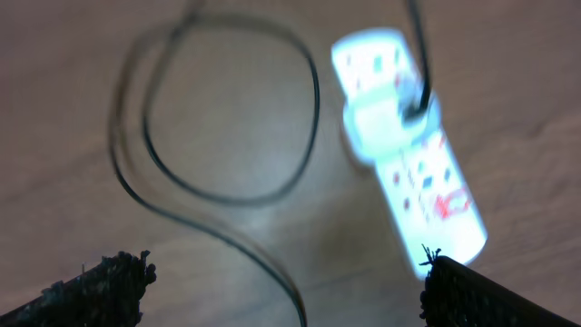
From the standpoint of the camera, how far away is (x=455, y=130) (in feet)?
0.88

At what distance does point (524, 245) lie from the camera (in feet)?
0.83

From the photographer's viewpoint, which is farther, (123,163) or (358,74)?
(123,163)

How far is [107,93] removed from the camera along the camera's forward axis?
30.0 cm

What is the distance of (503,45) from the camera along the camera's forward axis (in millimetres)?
271

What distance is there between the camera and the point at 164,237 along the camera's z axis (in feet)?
0.91

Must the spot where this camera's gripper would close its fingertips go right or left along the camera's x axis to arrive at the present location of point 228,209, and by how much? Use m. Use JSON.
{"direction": "left", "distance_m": 0.056}

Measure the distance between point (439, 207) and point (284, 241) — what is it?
0.14 metres

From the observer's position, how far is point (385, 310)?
0.839 ft

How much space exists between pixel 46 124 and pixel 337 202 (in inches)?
12.02

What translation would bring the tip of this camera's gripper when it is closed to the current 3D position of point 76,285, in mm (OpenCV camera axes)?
(-49, -6, -28)

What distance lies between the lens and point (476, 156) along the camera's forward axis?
0.26 meters

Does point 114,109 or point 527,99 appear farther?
point 114,109

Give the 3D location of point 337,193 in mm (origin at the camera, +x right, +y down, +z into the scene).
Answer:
(45, 28, 270)

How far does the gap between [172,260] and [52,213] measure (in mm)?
133

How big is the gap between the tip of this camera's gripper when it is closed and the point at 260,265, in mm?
185

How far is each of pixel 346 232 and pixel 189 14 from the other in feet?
0.88

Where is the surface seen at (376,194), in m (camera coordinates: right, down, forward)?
(0.080, 0.030, 0.267)

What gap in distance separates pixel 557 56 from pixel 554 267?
0.615 feet

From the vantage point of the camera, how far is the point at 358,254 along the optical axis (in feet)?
0.86

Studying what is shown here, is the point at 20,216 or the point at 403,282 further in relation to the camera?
the point at 20,216

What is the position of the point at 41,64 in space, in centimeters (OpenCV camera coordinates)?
(-26.1, -10.4, 30.9)

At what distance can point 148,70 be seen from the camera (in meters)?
0.30

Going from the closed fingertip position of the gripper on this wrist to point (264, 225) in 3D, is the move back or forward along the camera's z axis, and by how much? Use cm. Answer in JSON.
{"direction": "forward", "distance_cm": 17.7}

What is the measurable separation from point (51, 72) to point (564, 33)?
50.4 cm
